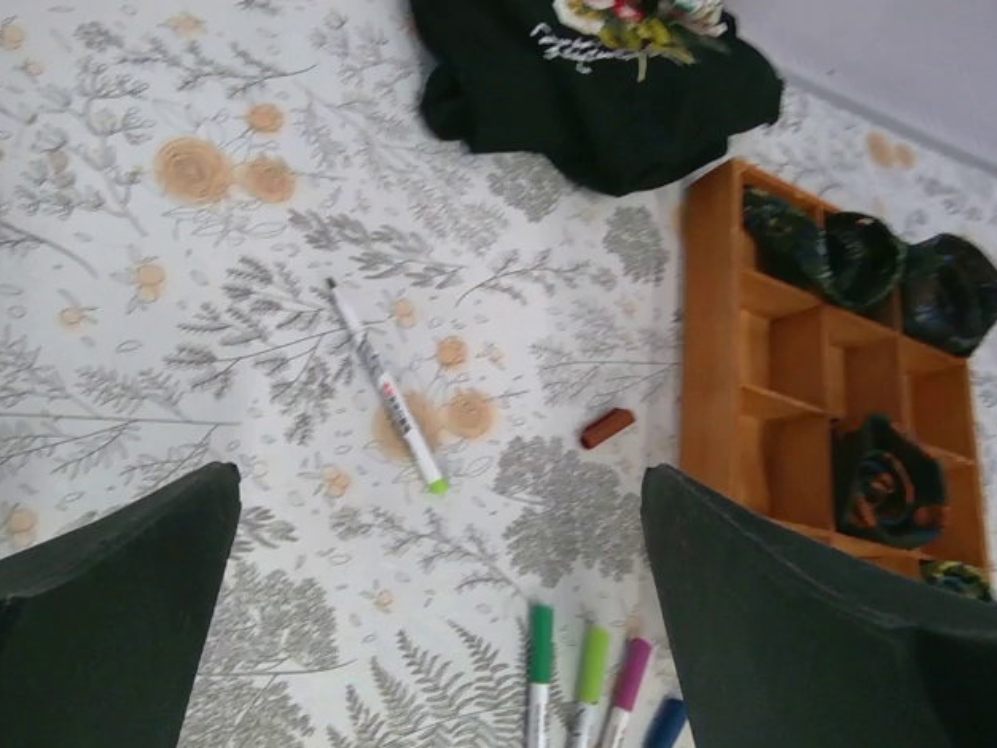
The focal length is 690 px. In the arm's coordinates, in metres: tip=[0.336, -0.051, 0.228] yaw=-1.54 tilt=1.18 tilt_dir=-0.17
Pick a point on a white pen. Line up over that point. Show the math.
White pen: pixel (389, 390)
Spot straight below the gripper: (255, 530)
Gap right in the image: about 0.066 m
Gap up in the image: about 0.078 m
Image right, in the arm's axes = (cos(yaw), sin(yaw)) = (cos(-1.54), sin(-1.54)) = (0.031, -1.000)
Image up, in the arm's axes = (-sin(yaw), cos(yaw)) = (1.000, 0.031)
Move = gap right * image right + gap up * image up = 0.066 * (0.031, -1.000) + 0.078 * (1.000, 0.031) = (0.080, -0.064) m
Goal = tip + move = (0.336, -0.051) + (0.080, -0.064) = (0.416, -0.115) m
Length of the move = sqrt(0.080^2 + (-0.064)^2) = 0.102 m
Lined up already (within 0.02 m)? 0.102 >= 0.02, so no
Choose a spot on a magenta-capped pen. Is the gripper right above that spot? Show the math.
Magenta-capped pen: pixel (637, 651)
Spot straight below the gripper: (255, 530)
Gap right in the image: about 0.229 m
Gap up in the image: about -0.066 m
Image right, in the arm's axes = (cos(yaw), sin(yaw)) = (cos(-1.54), sin(-1.54)) = (0.031, -1.000)
Image up, in the arm's axes = (-sin(yaw), cos(yaw)) = (1.000, 0.031)
Move = gap right * image right + gap up * image up = 0.229 * (0.031, -1.000) + (-0.066) * (1.000, 0.031) = (-0.059, -0.231) m
Goal = tip + move = (0.336, -0.051) + (-0.059, -0.231) = (0.277, -0.282) m
Length of the move = sqrt((-0.059)^2 + (-0.231)^2) = 0.238 m
Lined up (within 0.02 m)? 0.238 >= 0.02, so no
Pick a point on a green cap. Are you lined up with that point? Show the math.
Green cap: pixel (543, 616)
Spot straight below the gripper: (255, 530)
Gap right in the image: about 0.165 m
Gap up in the image: about -0.045 m
Image right, in the arm's axes = (cos(yaw), sin(yaw)) = (cos(-1.54), sin(-1.54)) = (0.031, -1.000)
Image up, in the arm's axes = (-sin(yaw), cos(yaw)) = (1.000, 0.031)
Move = gap right * image right + gap up * image up = 0.165 * (0.031, -1.000) + (-0.045) * (1.000, 0.031) = (-0.040, -0.166) m
Goal = tip + move = (0.336, -0.051) + (-0.040, -0.166) = (0.296, -0.217) m
Length of the move = sqrt((-0.040)^2 + (-0.166)^2) = 0.171 m
Lined up (within 0.02 m)? 0.171 >= 0.02, so no
